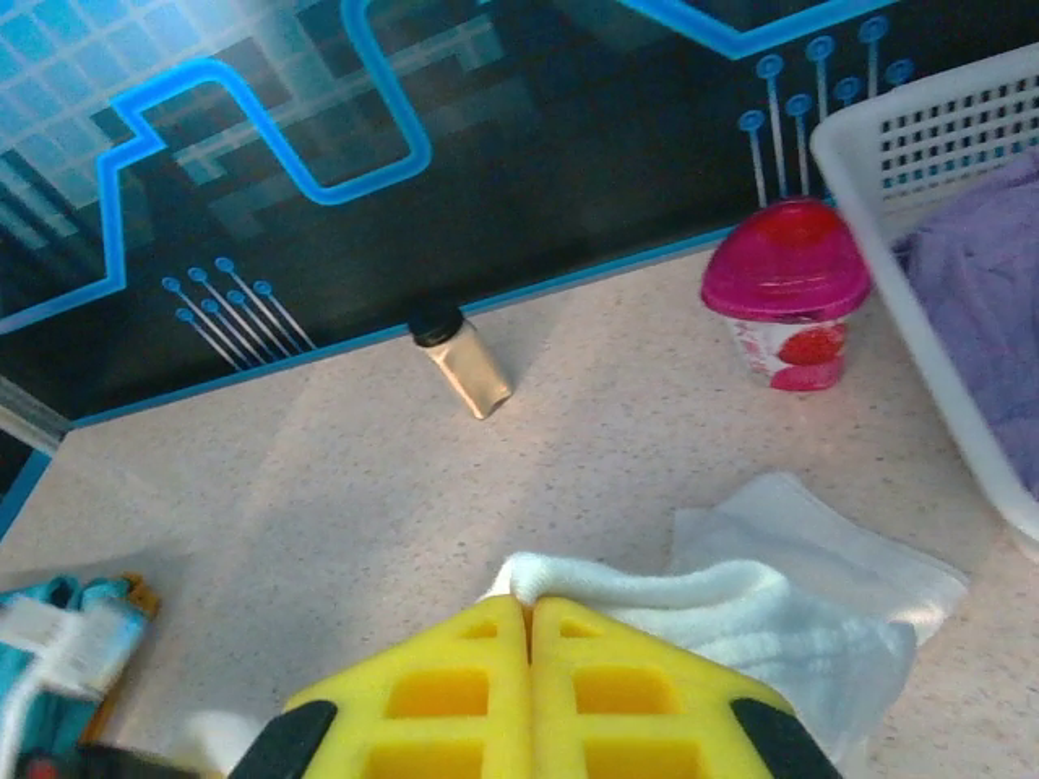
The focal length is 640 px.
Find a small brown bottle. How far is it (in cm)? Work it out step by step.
Location: (439, 325)
Edge pixels: (442, 370), (480, 340)
Size in pixels = √((480 - 442)² + (370 - 340)²) = 48 px
Physical size ≈ 3.8 cm
Distance from the camera = focal length × physical size / size in pixels = 640 × 3.8 / 48 = 50.7 cm
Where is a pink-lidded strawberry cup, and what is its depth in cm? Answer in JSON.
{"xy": [788, 279], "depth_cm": 37.3}
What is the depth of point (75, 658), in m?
0.271
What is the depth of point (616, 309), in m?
0.570
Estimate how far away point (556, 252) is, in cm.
62.6
